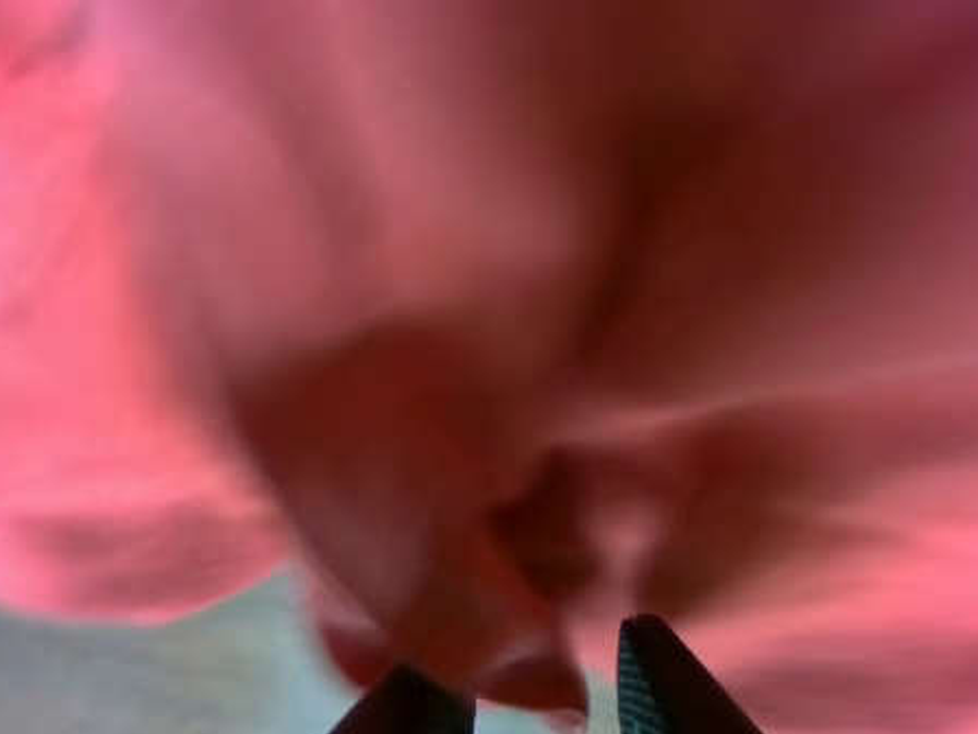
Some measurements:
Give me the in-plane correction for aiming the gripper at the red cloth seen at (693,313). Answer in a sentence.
The sideways and vertical offset from the gripper's axis to the red cloth seen at (693,313) is 20mm right and 42mm up.
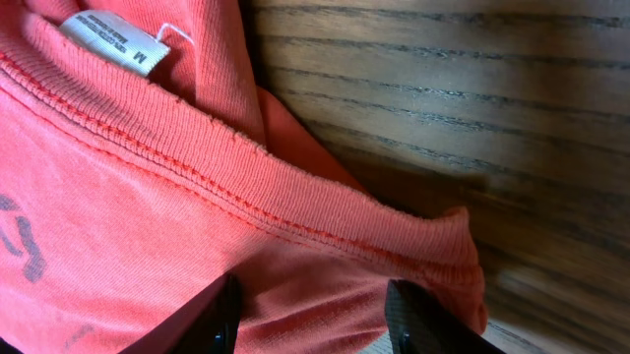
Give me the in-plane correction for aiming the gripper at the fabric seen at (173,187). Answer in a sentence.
The sideways and vertical offset from the gripper's axis to the fabric seen at (173,187) is 37mm left and 33mm up.
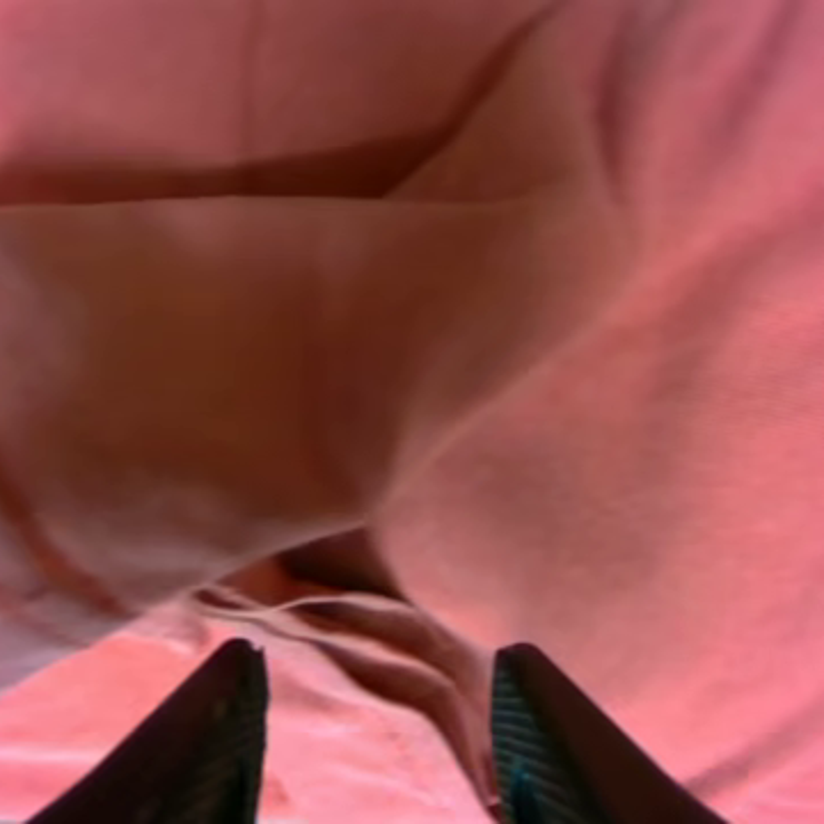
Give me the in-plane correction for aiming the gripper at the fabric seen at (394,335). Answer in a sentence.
The sideways and vertical offset from the gripper's axis to the fabric seen at (394,335) is 3mm right and 28mm up.
